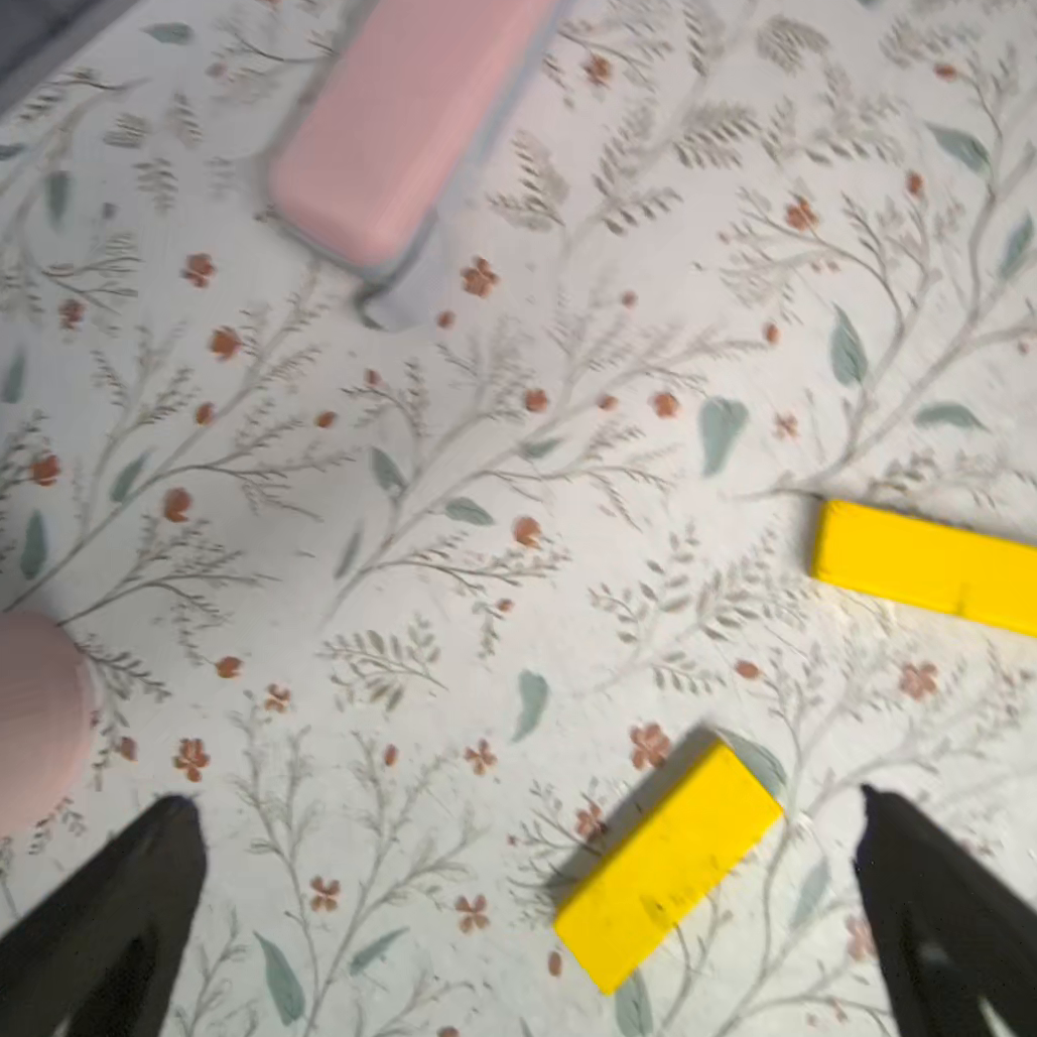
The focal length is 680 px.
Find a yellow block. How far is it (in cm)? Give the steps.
Position in the image: (669, 862)
Edge pixels: (575, 959), (752, 776)
Apparent size = √((752 − 575)² + (959 − 776)²) = 255 px
Physical size ≈ 8.8 cm
Distance = focal length × physical size / apparent size = 680 × 8.8 / 255 = 23.5 cm
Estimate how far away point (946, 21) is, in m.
0.290
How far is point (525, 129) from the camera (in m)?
0.313
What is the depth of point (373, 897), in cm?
27.0
